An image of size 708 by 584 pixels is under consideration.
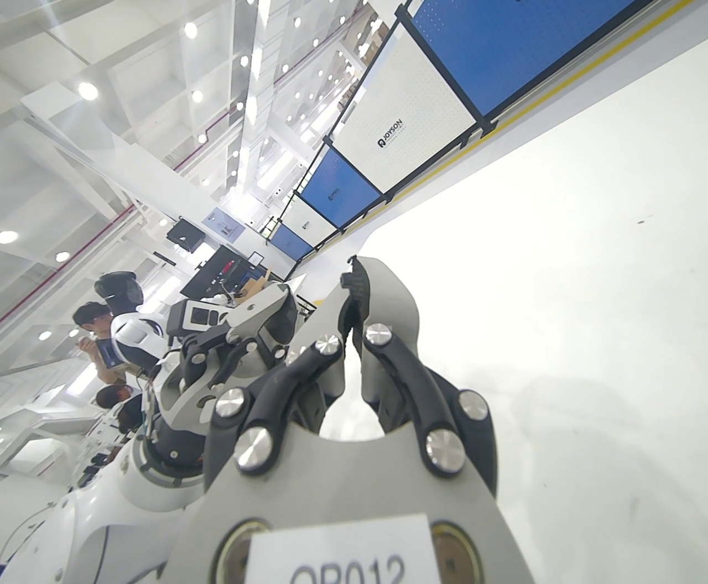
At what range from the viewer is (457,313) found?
27.0cm

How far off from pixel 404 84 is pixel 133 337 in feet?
8.53

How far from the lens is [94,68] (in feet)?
12.94

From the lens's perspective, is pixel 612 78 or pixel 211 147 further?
pixel 211 147

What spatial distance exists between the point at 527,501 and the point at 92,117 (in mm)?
6508

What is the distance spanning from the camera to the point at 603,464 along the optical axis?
128 millimetres

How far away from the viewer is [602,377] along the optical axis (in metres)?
0.15

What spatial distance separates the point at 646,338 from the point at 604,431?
0.194 feet

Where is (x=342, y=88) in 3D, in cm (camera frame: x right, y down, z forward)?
(-41.3, -507.1, 657.1)

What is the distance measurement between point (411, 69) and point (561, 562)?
2.60m

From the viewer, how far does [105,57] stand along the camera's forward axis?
396.9cm

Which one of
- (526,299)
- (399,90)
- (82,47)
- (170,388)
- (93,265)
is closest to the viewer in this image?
(170,388)

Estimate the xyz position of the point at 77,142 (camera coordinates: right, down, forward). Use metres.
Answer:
(-4.499, -2.185, 3.888)

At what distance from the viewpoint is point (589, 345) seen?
0.536ft

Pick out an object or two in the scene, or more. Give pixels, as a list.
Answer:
- zip tie (345, 279)

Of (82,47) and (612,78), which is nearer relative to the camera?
(612,78)

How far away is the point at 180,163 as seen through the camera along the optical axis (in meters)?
5.80

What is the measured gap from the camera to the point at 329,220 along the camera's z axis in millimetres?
4090
